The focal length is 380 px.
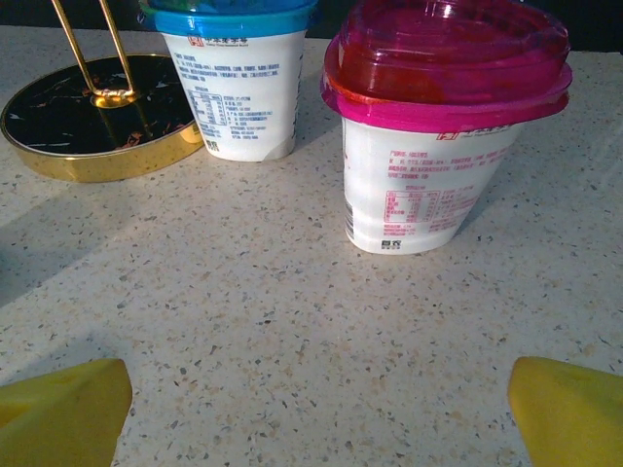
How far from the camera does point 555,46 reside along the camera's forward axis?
5.29 inches

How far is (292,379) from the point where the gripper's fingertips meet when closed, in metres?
0.079

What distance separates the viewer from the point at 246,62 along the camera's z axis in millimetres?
204

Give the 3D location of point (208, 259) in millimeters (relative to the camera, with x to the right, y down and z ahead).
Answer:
(-57, 12, 210)

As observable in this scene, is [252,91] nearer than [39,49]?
Yes

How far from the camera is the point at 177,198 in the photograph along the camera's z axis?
242 millimetres

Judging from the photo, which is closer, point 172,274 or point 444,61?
point 444,61

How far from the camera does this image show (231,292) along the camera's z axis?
196mm

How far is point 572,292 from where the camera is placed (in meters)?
0.197

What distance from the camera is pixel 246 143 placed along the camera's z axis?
25.0 centimetres

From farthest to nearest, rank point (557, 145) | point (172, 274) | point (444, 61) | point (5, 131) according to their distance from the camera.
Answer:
1. point (557, 145)
2. point (5, 131)
3. point (172, 274)
4. point (444, 61)

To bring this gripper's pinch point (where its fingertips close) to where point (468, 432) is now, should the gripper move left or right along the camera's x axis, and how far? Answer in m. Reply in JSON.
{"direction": "right", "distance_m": 0.061}

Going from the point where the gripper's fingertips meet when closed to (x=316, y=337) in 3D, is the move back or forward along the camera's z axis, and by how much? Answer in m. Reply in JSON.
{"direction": "forward", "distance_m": 0.086}

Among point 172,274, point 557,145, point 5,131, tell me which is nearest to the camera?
point 172,274

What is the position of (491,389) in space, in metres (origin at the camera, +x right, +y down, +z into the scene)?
(0.077, 0.066, 0.163)

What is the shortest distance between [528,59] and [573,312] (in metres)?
0.128

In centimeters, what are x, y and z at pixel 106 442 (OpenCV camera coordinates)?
(-4.6, 4.6, 8.5)

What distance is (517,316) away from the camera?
0.614ft

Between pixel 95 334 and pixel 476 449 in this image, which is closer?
pixel 476 449

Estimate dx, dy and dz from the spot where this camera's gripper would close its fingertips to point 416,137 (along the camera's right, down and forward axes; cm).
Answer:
(3.6, -7.1, 4.6)

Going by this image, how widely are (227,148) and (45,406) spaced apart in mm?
209

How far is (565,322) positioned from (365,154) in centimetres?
13.1

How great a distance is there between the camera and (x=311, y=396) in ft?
0.528

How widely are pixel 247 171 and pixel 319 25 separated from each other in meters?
0.242

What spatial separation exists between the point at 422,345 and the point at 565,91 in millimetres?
118

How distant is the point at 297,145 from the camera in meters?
0.281

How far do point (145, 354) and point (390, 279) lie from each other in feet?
0.410
